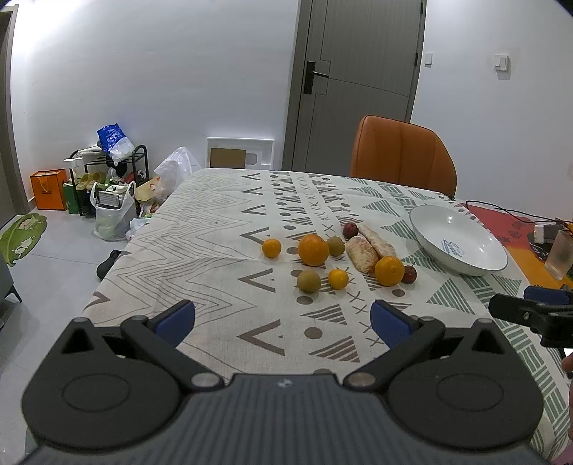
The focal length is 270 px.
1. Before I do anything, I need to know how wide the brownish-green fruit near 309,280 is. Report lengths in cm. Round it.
approx. 3 centimeters
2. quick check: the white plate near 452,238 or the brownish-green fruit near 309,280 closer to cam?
the brownish-green fruit
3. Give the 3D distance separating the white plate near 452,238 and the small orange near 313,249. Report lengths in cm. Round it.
approx. 32 centimeters
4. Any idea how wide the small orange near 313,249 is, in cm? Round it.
approx. 4 centimeters
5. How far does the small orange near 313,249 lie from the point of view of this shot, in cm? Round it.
approx. 34 centimeters
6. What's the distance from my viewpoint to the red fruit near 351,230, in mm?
approx. 410 millimeters
